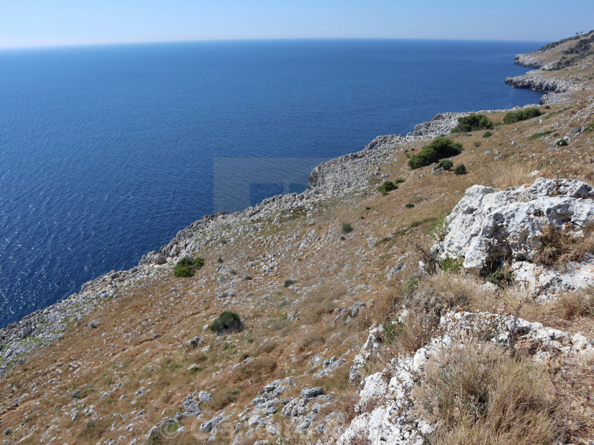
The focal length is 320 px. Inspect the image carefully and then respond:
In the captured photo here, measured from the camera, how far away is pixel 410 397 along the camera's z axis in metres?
5.03

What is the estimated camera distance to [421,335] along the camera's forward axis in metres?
6.37

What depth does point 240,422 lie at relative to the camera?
9492 millimetres

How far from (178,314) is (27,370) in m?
10.2

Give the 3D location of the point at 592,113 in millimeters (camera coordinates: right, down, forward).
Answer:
(27197, -10054, 30214)

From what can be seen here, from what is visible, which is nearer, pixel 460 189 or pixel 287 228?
pixel 460 189

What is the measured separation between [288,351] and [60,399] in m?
13.2

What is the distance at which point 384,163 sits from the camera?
152 feet

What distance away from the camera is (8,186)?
59144 mm

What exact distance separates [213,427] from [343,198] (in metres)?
29.5

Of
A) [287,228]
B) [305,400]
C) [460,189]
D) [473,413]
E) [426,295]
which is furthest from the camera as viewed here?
[287,228]

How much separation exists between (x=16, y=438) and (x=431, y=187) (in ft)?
108

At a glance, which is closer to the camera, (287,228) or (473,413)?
(473,413)

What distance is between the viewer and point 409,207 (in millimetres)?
27020

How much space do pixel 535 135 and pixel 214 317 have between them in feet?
116

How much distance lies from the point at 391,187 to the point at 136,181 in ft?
168

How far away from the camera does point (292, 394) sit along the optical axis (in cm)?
983

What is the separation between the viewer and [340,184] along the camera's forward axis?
4247 centimetres

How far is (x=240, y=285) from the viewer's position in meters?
24.5

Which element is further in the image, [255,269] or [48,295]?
[48,295]

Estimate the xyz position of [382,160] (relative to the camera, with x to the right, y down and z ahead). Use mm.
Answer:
(12819, -9322, 48396)

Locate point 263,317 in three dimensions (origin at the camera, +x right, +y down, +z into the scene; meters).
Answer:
(-1.95, 5.58, 18.57)

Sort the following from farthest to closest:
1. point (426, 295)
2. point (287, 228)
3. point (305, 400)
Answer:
point (287, 228) > point (305, 400) > point (426, 295)
